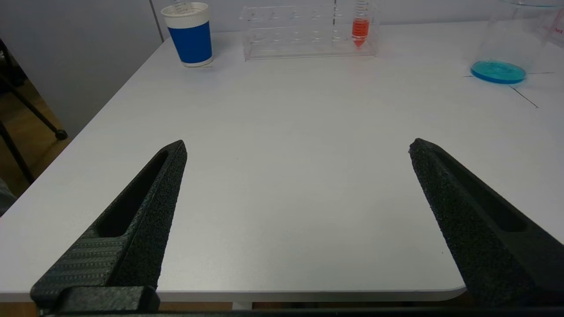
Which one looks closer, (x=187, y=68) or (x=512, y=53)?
(x=512, y=53)

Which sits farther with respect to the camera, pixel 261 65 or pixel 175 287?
pixel 261 65

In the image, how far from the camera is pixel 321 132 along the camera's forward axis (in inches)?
13.61

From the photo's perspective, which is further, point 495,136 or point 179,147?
point 495,136

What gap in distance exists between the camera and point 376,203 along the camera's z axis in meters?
0.261

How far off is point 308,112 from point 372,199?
16.1cm

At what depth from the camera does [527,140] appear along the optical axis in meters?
0.312

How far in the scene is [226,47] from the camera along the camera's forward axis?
582 mm

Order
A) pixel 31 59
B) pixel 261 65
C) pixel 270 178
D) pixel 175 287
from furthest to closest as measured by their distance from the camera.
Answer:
pixel 31 59 > pixel 261 65 > pixel 270 178 > pixel 175 287

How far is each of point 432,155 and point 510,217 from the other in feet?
0.111

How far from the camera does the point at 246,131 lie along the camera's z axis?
0.357 meters

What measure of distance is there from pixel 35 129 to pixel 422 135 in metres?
2.256

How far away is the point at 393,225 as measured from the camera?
241 mm

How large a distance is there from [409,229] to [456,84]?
28.4cm

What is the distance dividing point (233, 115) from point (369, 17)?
1.014 feet

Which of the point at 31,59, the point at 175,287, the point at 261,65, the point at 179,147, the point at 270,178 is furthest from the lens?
the point at 31,59

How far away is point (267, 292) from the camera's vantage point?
206mm

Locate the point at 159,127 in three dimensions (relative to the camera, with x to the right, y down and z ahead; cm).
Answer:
(-15.9, -3.9, 37.6)

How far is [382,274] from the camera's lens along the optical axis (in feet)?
0.687

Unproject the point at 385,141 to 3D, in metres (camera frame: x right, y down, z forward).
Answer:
(0.122, -0.017, 0.325)

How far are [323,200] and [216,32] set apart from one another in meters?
0.553

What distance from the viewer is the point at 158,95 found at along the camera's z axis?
442mm

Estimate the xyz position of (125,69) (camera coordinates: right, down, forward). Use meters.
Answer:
(-0.420, -0.237, 0.772)
